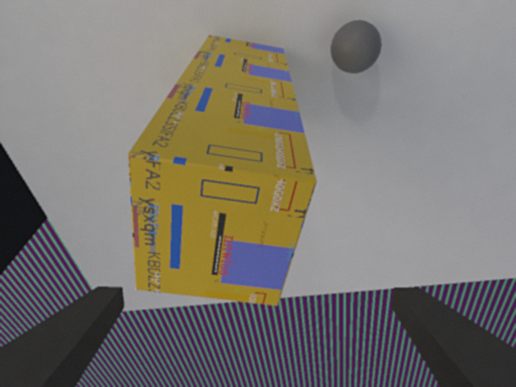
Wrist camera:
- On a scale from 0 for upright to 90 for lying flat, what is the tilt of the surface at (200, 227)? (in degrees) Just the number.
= 90
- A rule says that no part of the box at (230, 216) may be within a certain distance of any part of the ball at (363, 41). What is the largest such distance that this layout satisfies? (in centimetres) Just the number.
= 4
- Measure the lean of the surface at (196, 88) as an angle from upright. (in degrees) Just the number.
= 0
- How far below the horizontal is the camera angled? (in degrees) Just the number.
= 55
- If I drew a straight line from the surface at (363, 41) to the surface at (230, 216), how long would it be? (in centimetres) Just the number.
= 20
